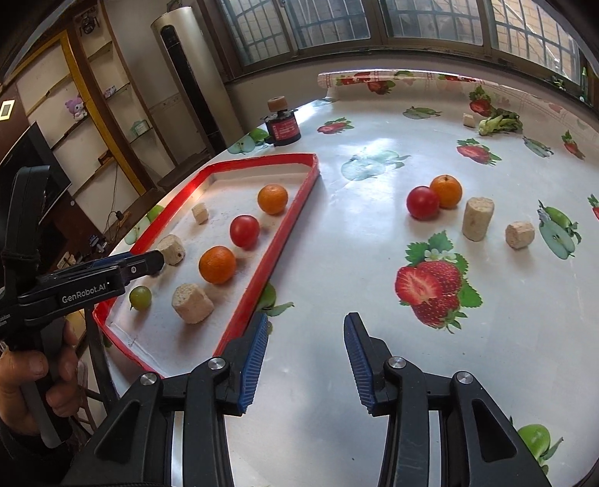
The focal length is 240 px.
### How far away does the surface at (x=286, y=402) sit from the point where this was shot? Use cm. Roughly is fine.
13 cm.

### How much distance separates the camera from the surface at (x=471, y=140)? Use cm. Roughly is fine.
29 cm.

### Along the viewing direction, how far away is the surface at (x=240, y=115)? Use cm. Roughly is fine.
193 cm.

